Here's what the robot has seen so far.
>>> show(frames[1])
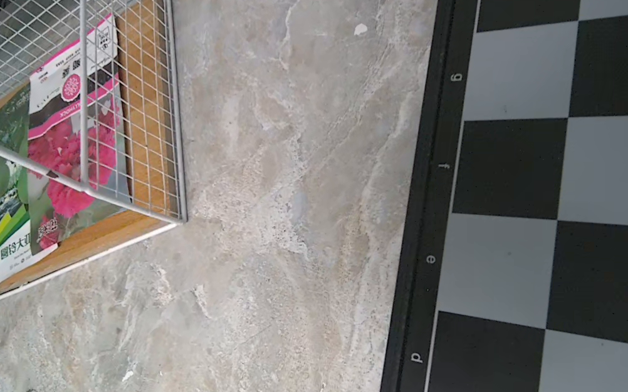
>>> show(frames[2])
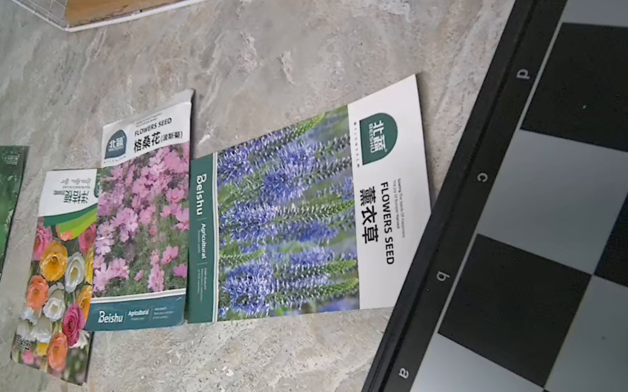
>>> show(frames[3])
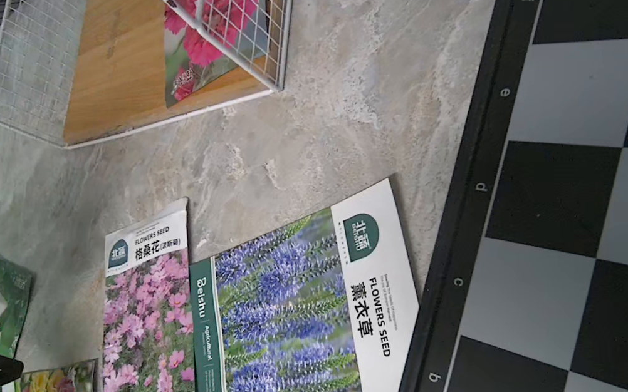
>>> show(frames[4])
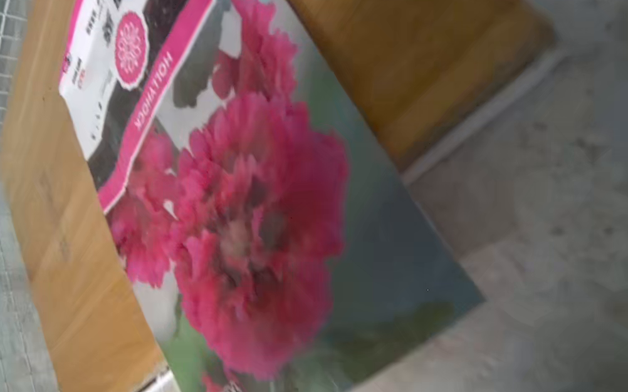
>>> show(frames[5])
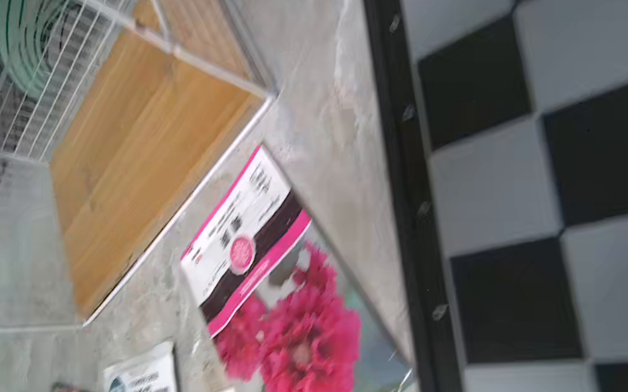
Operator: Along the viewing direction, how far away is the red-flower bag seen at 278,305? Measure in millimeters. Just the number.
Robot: 264
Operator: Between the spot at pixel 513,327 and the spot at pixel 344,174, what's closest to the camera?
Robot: spot at pixel 513,327
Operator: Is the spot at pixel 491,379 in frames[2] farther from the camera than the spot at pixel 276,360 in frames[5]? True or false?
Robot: False
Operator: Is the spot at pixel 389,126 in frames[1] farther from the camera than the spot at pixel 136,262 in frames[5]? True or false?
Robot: False
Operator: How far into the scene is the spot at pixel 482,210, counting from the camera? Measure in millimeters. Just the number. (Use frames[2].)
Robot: 166
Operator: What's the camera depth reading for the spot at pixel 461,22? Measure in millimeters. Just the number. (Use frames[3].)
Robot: 259
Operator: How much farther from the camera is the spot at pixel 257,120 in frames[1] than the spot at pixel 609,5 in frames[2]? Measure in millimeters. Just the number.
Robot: 138
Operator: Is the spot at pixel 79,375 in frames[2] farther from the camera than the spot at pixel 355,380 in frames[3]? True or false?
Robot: True
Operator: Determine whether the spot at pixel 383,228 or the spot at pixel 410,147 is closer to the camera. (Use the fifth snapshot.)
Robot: spot at pixel 410,147
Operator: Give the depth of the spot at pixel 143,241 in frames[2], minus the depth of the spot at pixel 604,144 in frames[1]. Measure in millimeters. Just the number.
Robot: 150
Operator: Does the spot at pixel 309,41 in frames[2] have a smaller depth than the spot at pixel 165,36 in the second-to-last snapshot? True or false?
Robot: False
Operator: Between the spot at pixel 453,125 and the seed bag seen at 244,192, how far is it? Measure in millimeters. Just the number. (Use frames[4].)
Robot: 61
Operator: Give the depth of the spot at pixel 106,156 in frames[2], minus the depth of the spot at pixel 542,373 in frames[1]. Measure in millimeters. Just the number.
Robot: 213
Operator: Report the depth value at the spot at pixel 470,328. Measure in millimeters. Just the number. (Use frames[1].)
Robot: 172
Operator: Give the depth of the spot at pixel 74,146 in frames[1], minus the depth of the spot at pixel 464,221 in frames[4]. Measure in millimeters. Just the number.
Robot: 267
